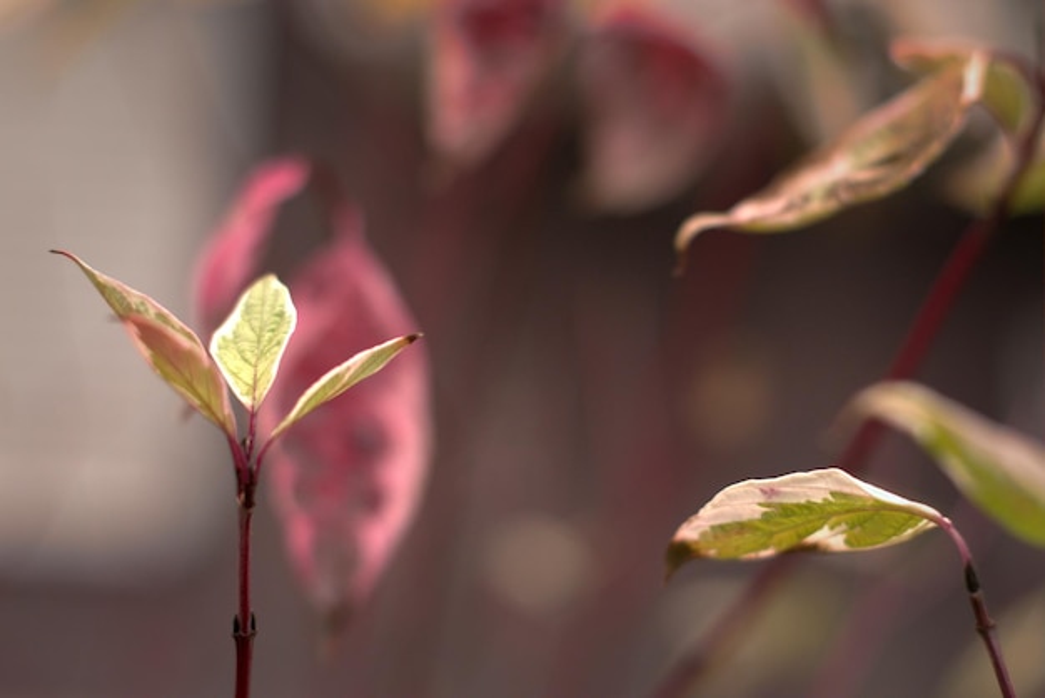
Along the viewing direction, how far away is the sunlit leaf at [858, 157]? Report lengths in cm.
Approx. 33.3 cm
